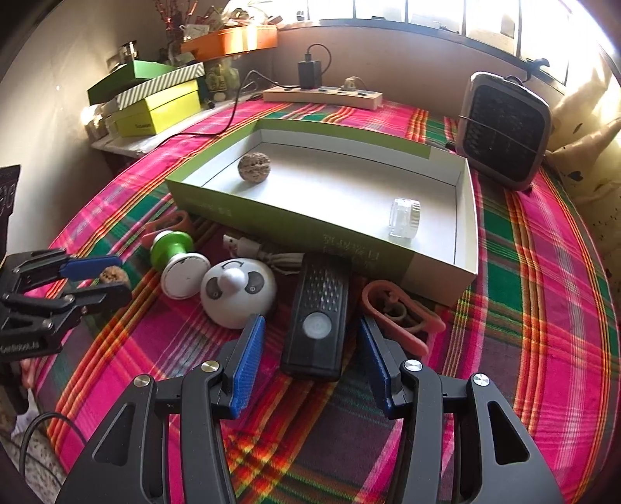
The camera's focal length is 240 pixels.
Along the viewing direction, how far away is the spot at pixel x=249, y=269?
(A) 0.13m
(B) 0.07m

A

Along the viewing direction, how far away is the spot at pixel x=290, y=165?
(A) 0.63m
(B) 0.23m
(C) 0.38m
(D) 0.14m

B

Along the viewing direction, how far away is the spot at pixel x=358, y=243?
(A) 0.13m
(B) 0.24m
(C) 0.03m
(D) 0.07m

A

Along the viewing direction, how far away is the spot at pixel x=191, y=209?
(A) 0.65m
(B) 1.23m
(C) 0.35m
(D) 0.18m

D

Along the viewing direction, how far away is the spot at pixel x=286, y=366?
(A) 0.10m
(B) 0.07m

A

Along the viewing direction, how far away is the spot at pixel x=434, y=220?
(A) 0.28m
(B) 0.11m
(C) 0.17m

C

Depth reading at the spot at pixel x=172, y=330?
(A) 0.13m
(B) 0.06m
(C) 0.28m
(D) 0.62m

A

